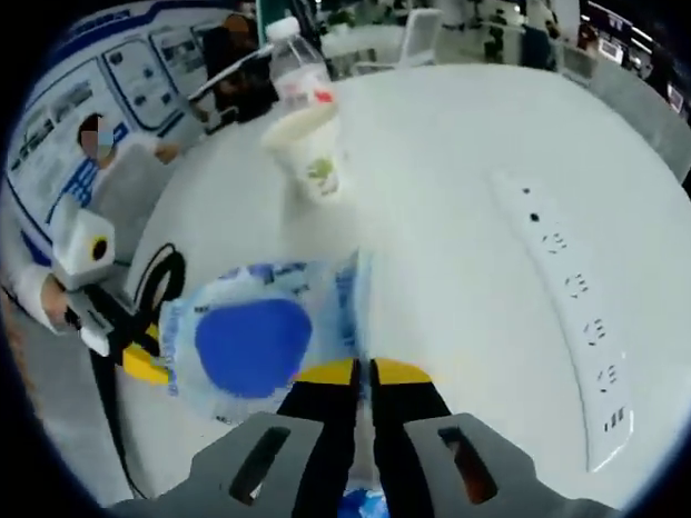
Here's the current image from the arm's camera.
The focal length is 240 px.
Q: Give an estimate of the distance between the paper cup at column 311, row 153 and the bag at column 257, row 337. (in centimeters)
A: It comes to 14.6 cm.
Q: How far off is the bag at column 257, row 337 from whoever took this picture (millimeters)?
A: Its depth is about 156 mm.
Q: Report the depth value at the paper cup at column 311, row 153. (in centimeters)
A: 17.4 cm from the camera.
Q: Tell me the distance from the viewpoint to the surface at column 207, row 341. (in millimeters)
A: Somewhere near 165 mm.
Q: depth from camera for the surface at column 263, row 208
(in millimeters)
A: Its depth is about 248 mm.
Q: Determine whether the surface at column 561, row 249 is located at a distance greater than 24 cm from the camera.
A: no
